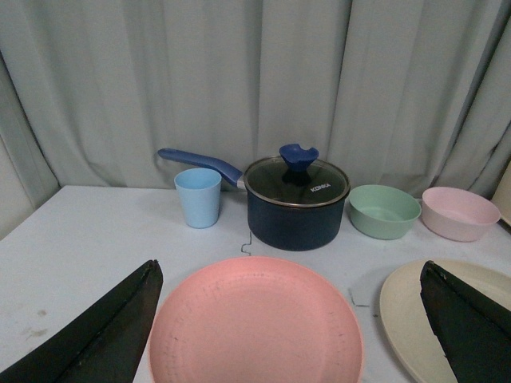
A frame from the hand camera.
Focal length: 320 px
### Measured side to side, is the light blue cup at (197, 193) larger than 4cm?
Yes.

### What length does the light blue cup at (197, 193) have? Report lengths in cm. Leave out the unit.
10.4

### Tell me the distance from the camera to the cream plate at (400, 283). Report lengths in cm. Leave out the unit.
42.5

